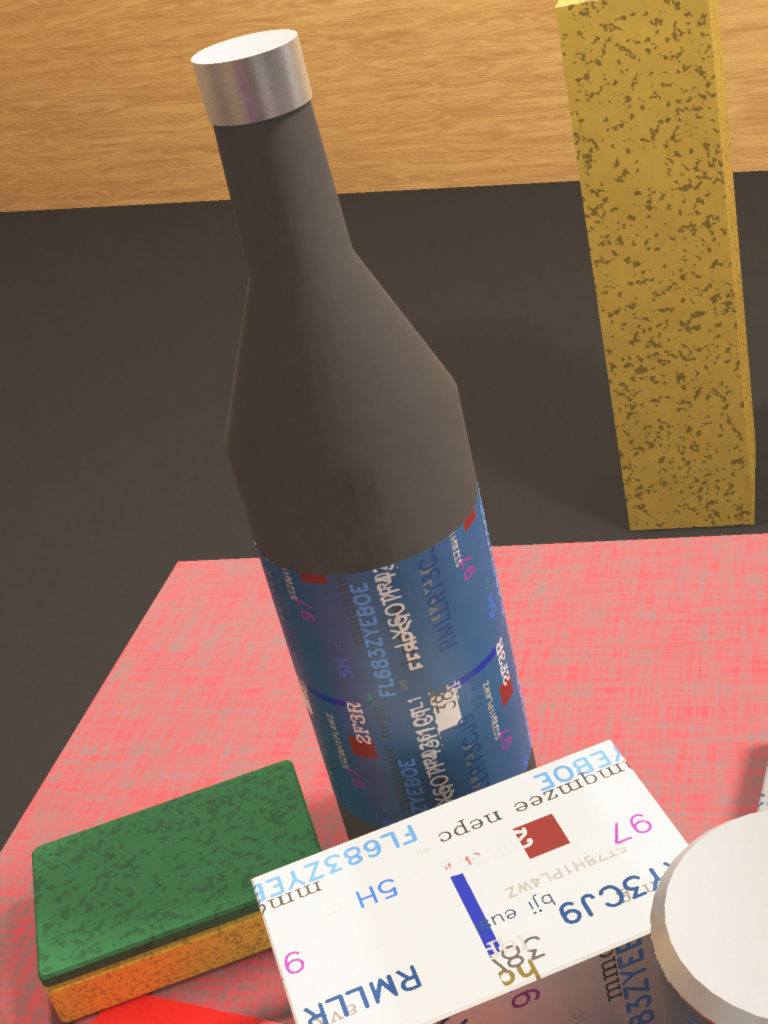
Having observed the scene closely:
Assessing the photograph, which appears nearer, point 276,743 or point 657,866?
point 657,866

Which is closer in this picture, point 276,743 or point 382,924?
point 382,924

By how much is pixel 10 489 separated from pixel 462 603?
2.47 metres

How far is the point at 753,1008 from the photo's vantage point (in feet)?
0.99

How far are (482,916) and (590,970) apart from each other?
0.04 metres

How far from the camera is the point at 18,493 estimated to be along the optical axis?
2751mm

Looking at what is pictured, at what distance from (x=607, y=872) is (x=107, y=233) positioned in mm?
3962

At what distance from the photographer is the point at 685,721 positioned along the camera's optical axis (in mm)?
547

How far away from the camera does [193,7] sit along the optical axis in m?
3.84

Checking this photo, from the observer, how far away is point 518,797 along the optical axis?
0.44 metres

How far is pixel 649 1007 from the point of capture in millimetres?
397

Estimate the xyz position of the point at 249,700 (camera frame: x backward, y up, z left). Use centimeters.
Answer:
(-62.1, -8.7, 6.2)

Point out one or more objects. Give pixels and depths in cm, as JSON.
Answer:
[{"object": "sponge", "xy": [164, 889], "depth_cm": 49.3}]

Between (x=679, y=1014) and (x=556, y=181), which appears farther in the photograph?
(x=556, y=181)

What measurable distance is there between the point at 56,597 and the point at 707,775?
1980mm

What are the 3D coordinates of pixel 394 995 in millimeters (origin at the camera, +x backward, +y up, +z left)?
(-382, -137, -3)

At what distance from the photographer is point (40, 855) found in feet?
1.72

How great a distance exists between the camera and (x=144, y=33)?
3963 millimetres
